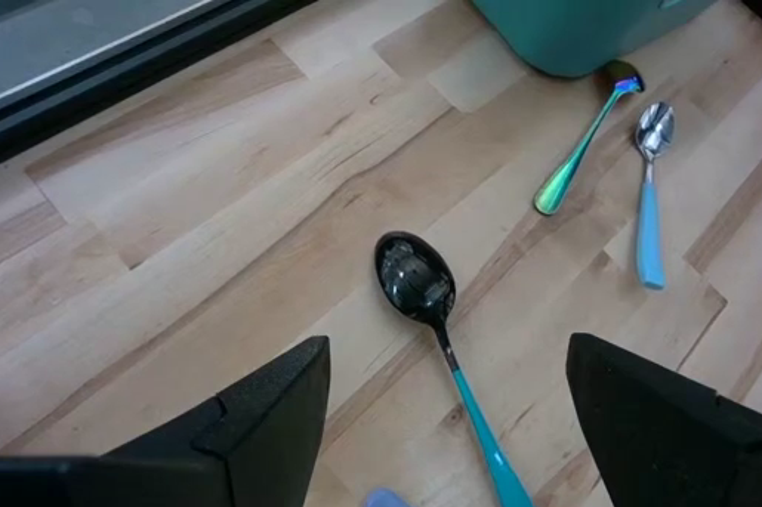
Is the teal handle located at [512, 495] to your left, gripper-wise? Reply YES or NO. NO.
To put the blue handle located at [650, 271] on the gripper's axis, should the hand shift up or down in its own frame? Down.
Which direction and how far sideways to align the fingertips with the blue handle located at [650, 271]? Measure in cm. 14.6 cm right.
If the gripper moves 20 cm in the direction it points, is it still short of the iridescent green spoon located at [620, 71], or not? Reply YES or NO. YES.
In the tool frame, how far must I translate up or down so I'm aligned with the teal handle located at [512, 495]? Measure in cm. 14.2 cm down.
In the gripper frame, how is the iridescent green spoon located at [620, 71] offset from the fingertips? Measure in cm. 15.8 cm right, 7.5 cm up, 31.2 cm forward.
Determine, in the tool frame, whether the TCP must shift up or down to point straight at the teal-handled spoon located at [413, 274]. Down.
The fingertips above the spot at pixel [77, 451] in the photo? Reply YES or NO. YES.
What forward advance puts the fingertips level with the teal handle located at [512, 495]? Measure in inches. 3.9 in.
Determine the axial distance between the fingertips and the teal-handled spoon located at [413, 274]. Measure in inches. 6.4 in.
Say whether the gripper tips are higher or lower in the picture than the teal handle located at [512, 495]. Higher.
